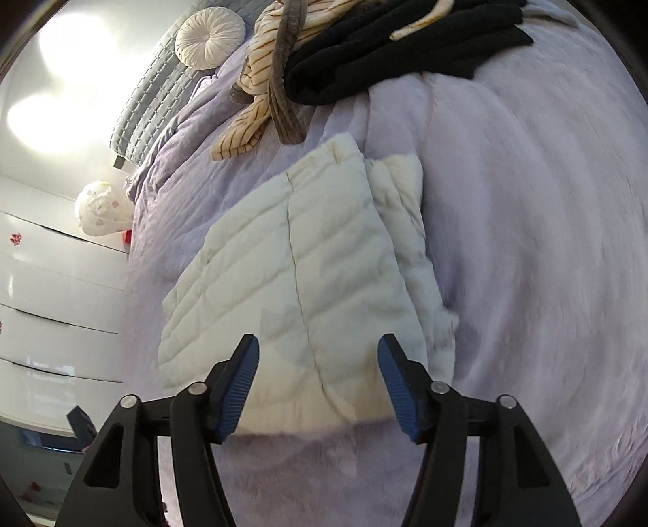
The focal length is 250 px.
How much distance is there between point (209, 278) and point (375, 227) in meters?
0.19

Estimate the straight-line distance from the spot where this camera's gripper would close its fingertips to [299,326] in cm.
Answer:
3.8

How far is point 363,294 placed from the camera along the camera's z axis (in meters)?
0.14

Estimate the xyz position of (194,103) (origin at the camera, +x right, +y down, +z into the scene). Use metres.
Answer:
(-0.543, -0.760, 0.789)

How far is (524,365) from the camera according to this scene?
0.368ft

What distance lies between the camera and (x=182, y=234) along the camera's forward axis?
53.9cm

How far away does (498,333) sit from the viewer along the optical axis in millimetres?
130

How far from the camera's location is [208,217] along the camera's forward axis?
47.5 centimetres

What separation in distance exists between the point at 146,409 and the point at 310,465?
7.77 inches

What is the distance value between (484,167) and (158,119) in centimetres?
160.3

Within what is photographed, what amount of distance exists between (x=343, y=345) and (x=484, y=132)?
0.696 ft

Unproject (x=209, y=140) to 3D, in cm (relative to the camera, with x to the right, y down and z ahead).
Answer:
(-34.8, -43.7, 65.8)

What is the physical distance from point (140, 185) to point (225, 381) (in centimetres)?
145.3

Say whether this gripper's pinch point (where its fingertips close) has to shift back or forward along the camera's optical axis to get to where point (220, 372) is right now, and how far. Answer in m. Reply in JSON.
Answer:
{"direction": "back", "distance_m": 0.043}

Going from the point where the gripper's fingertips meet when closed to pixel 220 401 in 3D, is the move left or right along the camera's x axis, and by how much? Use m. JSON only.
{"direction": "left", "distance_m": 0.034}

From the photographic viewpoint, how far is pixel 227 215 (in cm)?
26.5

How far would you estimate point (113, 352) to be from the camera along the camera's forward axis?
129.6cm

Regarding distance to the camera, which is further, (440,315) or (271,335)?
(271,335)

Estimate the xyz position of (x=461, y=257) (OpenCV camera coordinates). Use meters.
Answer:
(0.102, -0.014, 0.156)

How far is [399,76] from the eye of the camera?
210mm

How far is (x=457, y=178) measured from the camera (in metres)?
0.17

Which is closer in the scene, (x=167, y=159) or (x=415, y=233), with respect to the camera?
(x=415, y=233)

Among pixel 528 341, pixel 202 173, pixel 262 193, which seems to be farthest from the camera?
pixel 202 173

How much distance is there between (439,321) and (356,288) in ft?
0.18

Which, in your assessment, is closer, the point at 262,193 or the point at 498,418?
the point at 498,418

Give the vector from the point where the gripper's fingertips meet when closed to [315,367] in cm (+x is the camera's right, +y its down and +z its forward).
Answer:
(-0.3, 2.1, 2.1)

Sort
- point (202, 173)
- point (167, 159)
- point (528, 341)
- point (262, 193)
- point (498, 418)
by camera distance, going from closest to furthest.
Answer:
point (498, 418), point (528, 341), point (262, 193), point (202, 173), point (167, 159)
